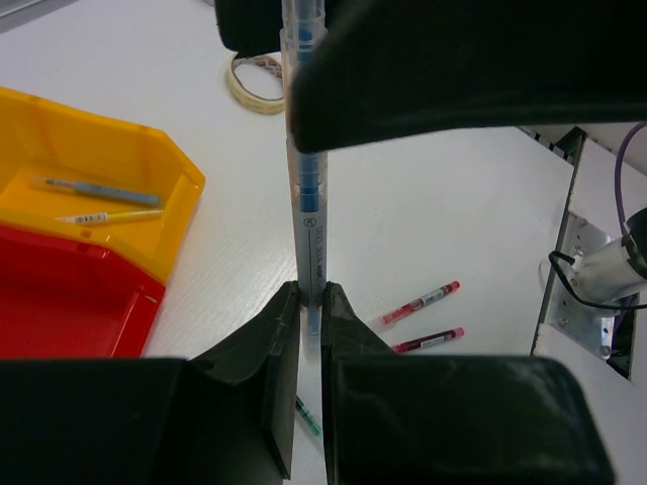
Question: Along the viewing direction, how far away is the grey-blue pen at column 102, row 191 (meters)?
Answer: 0.371 meters.

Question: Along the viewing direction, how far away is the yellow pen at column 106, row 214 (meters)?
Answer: 0.361 meters.

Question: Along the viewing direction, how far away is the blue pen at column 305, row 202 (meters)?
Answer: 0.103 meters.

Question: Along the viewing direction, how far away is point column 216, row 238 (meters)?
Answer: 0.399 meters.

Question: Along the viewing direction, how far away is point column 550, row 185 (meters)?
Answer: 0.604 meters.

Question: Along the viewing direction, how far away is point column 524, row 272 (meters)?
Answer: 0.503 meters.

